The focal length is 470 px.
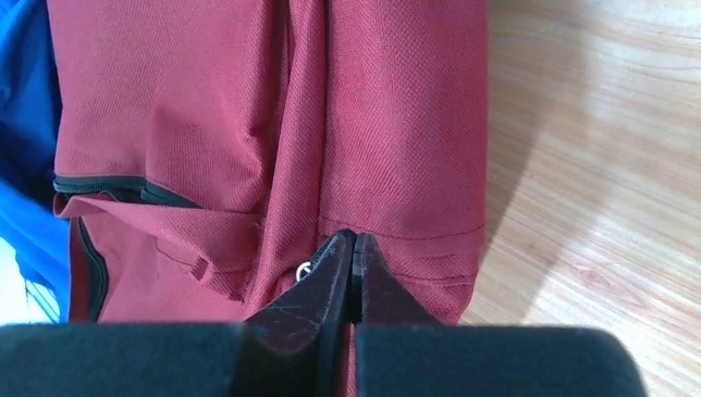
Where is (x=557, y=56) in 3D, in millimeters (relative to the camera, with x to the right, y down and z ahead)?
(86, -59, 186)

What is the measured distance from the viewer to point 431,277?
180mm

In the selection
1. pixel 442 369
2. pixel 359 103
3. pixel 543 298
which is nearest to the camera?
pixel 442 369

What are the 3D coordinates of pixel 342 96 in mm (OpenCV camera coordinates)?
(-3, -37, 168)

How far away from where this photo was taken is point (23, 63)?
1.231 feet

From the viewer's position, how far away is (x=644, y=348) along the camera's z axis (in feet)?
0.638

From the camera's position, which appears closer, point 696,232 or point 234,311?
point 696,232

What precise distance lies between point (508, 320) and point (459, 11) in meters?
0.154

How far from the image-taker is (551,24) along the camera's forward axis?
0.185 m

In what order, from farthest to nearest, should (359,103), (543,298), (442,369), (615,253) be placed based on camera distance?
(543,298)
(615,253)
(359,103)
(442,369)

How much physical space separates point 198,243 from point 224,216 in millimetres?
15

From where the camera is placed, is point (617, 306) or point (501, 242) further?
point (501, 242)

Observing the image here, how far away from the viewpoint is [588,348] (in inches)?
1.25

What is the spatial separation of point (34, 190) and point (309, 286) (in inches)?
16.02

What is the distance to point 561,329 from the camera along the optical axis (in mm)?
33

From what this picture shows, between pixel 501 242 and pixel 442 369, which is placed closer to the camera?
pixel 442 369

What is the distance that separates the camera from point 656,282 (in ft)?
0.606

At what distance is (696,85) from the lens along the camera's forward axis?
0.159 meters

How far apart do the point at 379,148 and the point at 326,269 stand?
0.210ft

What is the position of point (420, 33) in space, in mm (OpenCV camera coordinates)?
(23, -53, 147)

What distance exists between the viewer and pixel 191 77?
20.8 cm

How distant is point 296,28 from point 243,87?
3.3 centimetres

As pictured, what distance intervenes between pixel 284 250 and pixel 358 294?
0.311ft
